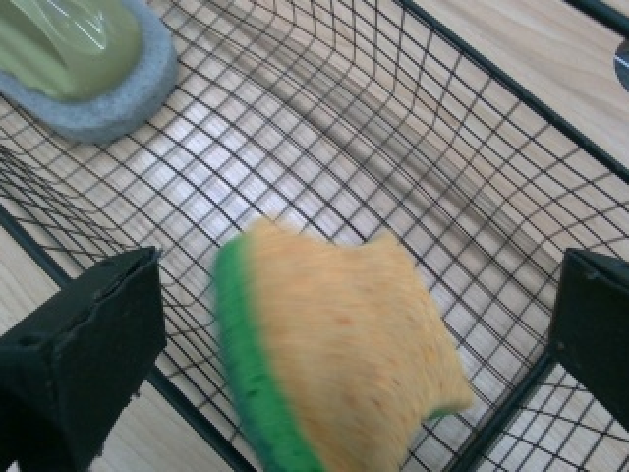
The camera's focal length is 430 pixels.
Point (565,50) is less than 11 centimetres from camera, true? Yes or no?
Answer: no
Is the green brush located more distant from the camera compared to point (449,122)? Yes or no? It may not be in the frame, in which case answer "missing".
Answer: no
